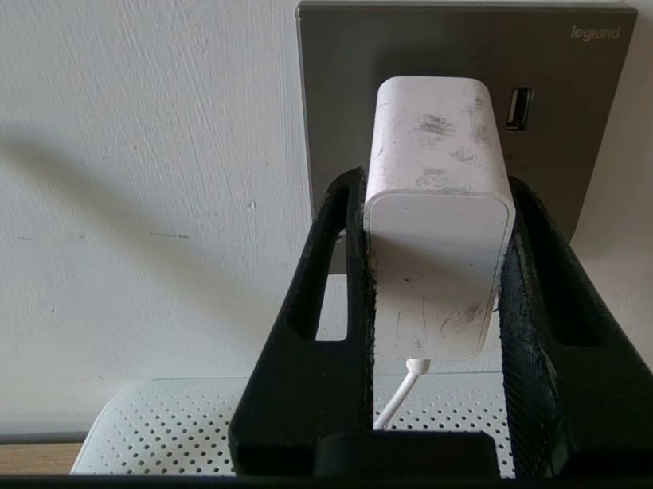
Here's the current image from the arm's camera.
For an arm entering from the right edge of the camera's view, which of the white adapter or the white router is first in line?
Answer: The white adapter
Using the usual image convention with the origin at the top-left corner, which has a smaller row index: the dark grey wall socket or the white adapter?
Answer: The dark grey wall socket
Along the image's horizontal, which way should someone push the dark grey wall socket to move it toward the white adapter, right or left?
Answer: Left
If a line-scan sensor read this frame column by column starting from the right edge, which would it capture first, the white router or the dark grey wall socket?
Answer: The dark grey wall socket
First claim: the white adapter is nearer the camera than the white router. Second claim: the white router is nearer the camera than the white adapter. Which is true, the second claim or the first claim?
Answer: The first claim
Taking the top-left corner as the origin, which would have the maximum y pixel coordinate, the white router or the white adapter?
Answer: The white router
